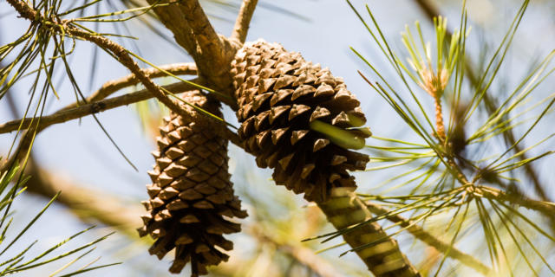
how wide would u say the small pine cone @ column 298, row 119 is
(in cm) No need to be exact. It measures about 6 cm.
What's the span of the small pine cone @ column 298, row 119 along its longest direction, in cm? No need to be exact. 9 cm end to end.
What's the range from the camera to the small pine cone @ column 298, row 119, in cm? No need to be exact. That's 40 cm.
